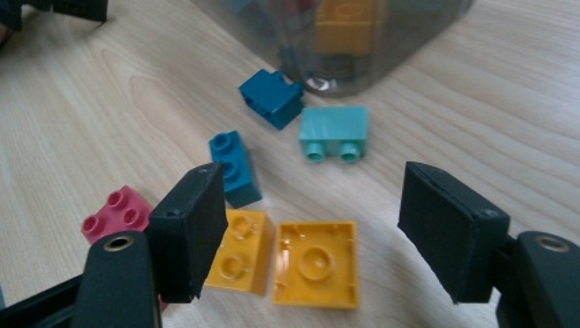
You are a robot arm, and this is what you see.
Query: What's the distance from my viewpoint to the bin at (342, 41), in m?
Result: 0.130 meters.
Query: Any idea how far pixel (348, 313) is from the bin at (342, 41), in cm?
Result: 11.3 centimeters.
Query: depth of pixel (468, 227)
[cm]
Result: 6.6 centimeters.
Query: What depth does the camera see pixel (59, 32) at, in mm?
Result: 287 millimeters.
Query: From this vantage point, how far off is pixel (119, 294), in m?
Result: 0.051 meters.
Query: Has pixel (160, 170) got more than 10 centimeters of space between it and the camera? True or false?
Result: True.
